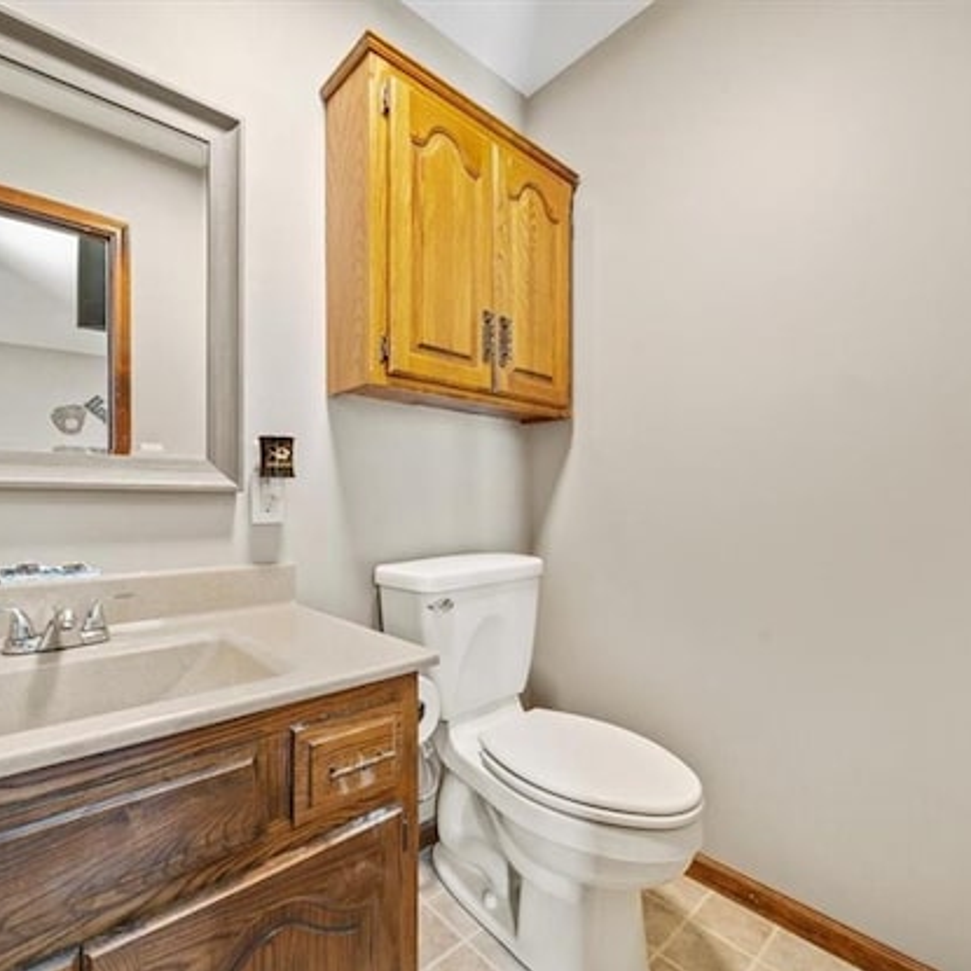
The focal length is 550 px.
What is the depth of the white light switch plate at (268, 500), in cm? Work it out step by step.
Endpoints: (268, 477), (268, 525)
Physical size ≈ 10.3 cm
Apparent size = 525 - 477 = 48 px
Depth = focal length × physical size / apparent size = 550 × 10.3 / 48 = 118.0 cm
